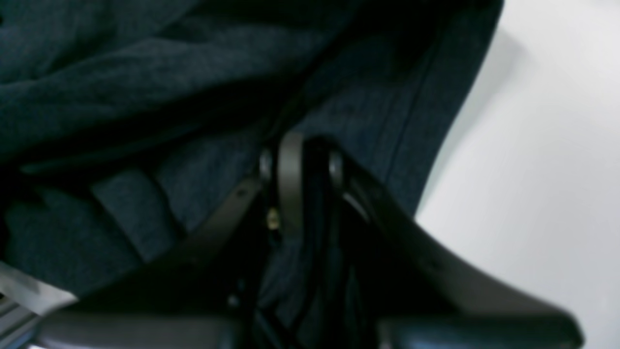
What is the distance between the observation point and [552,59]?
10.7 cm

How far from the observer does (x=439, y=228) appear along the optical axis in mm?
121

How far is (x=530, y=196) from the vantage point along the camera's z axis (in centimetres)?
11.5

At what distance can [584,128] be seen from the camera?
10.9cm

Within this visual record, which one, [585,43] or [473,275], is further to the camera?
[585,43]

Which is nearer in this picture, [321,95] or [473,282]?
[473,282]

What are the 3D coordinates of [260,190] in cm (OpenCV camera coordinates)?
(-1.7, 0.5, 8.8)

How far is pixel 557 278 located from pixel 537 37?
106mm

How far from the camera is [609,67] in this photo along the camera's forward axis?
0.104 m

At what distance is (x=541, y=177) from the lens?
0.113 m

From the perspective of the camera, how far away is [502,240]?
119mm

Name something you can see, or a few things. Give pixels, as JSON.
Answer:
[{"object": "dark knit", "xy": [121, 92]}]

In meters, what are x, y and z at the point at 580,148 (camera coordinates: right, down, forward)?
(0.113, -0.011, 0.110)

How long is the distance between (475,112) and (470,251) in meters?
0.062

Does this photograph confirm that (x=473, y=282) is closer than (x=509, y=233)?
Yes

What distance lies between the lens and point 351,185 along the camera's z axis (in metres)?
0.088

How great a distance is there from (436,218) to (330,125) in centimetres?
6.4

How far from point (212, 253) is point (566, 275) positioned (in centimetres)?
15.2
